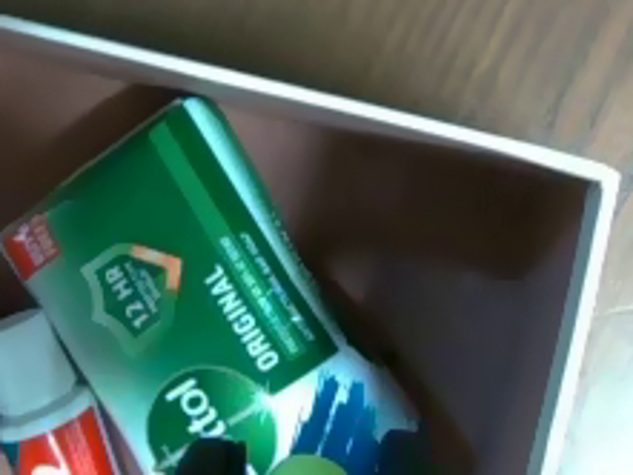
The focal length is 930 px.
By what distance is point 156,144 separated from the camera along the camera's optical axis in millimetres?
191

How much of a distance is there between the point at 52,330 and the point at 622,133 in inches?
5.21

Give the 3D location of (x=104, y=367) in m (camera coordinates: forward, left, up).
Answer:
(0.197, 0.045, -0.027)

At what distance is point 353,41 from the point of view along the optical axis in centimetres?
21.6

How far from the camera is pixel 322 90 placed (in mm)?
218

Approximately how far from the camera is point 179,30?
0.22 m

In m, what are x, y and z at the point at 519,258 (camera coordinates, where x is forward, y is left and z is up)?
(0.210, -0.045, -0.004)

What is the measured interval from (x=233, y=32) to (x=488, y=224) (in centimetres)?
7.5

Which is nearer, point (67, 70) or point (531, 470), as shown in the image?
point (531, 470)

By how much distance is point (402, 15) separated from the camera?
0.21m

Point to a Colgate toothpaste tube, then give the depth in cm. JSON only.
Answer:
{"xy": [58, 470], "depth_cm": 19.7}

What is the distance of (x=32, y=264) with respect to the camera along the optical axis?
198mm

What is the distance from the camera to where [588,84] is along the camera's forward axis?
209mm

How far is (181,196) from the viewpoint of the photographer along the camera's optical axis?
190 millimetres

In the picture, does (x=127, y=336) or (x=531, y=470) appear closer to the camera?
(x=531, y=470)

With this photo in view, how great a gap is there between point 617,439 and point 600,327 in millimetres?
25

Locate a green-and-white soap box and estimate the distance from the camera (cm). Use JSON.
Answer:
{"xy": [187, 304], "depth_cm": 19.1}

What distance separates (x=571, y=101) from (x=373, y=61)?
45 millimetres

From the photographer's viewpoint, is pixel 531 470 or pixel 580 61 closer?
pixel 531 470
